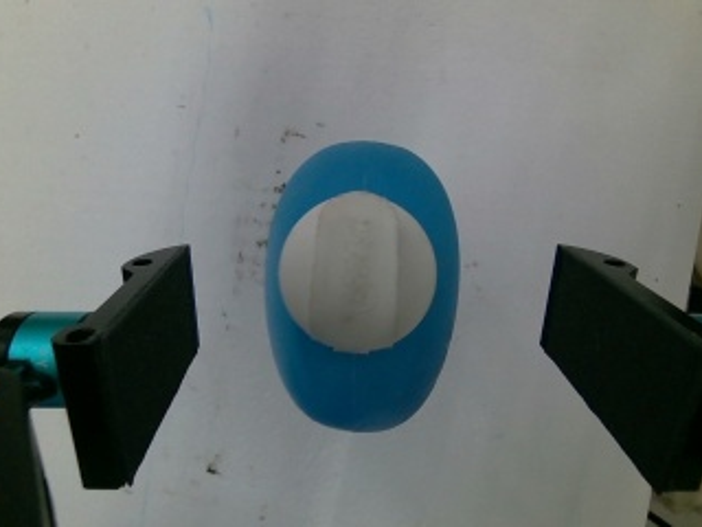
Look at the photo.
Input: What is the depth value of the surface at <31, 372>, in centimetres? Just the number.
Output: 7.4
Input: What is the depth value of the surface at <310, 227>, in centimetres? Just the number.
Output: 9.2
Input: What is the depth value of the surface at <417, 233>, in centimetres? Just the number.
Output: 9.5
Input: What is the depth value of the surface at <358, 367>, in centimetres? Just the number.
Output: 11.8
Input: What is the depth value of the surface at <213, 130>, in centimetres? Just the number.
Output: 29.1
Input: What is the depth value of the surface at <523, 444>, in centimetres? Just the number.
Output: 28.5
